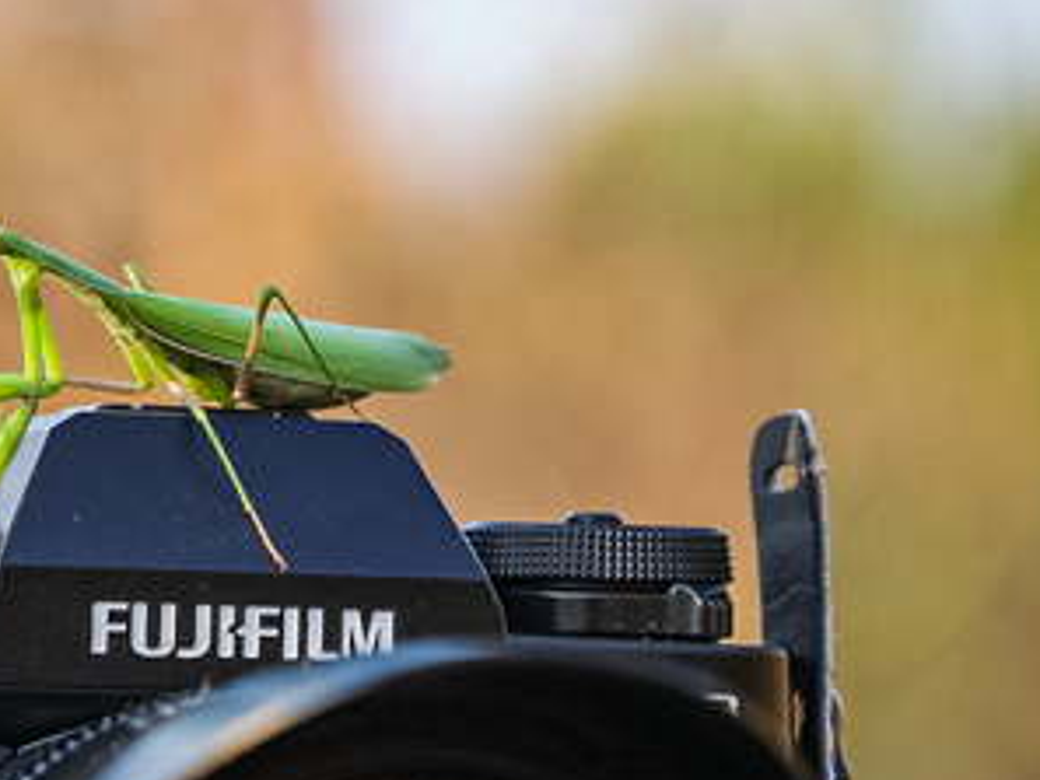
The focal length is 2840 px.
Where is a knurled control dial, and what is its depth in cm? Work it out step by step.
Pixel: (607, 578)
Opposite edges: (474, 554), (726, 589)
Size in the image = √((726 - 474)² + (589 - 554)²) = 254 px
Physical size ≈ 2.2 cm
Depth = focal length · physical size / size in the image = 2840 · 2.2 / 254 = 24.6 cm
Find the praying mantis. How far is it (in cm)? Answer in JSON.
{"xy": [152, 355], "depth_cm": 26.5}
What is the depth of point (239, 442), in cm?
23.8
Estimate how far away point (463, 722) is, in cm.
20.7
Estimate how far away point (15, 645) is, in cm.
23.1
